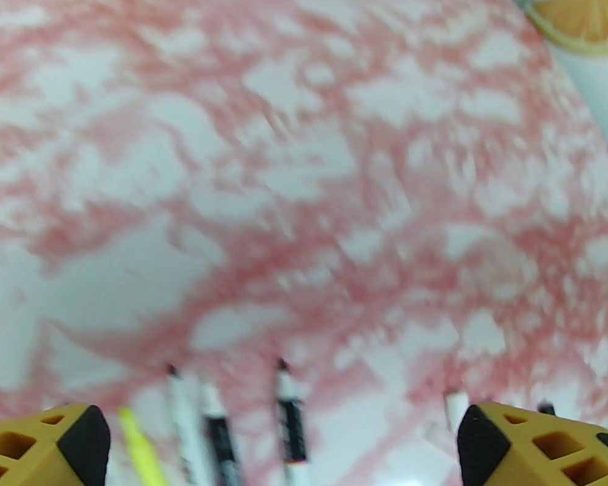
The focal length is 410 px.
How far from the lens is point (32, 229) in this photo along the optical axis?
0.252 metres

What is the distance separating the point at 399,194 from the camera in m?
0.343

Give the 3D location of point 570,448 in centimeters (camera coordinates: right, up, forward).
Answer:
(5.9, -4.5, 6.6)

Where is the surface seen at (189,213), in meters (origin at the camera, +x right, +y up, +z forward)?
(-0.081, 0.021, 0.289)

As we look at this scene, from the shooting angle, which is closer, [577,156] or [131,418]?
[131,418]

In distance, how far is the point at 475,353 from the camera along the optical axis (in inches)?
12.15

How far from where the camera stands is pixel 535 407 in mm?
305

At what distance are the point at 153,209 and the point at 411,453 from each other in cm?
25.8

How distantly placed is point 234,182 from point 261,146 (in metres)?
0.040

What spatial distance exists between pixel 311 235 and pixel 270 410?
0.425ft

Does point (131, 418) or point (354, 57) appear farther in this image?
point (354, 57)

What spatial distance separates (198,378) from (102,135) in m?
0.199

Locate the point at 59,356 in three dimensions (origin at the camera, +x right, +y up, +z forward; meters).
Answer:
(-0.159, -0.077, 0.229)

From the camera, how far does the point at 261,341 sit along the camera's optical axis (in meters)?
0.271

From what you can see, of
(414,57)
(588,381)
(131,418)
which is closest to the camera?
(131,418)

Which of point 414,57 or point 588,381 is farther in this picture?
point 414,57

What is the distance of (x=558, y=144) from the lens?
0.446 metres

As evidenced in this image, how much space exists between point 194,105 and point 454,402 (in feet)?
1.028

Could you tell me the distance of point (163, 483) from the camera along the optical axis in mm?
211

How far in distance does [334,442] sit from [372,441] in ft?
0.093

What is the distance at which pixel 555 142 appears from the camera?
0.445 m

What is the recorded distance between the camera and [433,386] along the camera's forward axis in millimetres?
289

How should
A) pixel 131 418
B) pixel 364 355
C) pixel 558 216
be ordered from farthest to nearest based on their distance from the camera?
pixel 558 216, pixel 364 355, pixel 131 418
